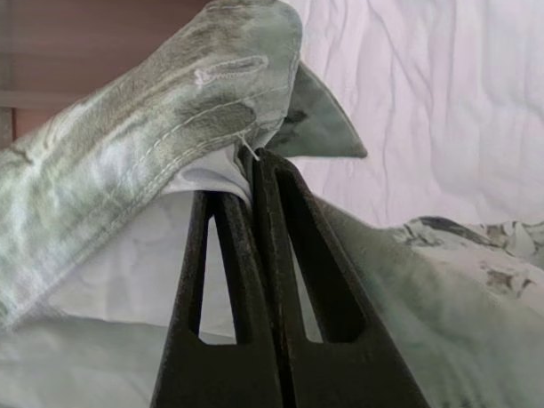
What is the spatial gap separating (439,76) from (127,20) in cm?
124.6

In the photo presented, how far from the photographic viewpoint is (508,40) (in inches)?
14.71

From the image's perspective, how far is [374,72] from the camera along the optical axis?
1.757 ft

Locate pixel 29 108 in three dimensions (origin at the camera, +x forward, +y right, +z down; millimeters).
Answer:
(1473, -654, -258)

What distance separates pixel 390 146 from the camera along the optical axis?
51.6 cm

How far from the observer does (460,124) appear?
427 mm

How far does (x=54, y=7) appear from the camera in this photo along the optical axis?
1442 mm

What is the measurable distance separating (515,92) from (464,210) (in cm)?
9.6

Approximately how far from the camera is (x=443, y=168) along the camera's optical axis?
0.451 metres

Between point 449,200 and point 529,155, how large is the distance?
3.53 inches

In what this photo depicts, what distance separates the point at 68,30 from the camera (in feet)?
4.804

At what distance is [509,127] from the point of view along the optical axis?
1.248ft

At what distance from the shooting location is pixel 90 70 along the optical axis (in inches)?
59.07

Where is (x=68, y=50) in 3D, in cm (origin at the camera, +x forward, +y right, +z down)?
(147.3, -54.8, -41.1)

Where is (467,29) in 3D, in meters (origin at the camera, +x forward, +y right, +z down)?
(0.411, 0.132, -0.121)
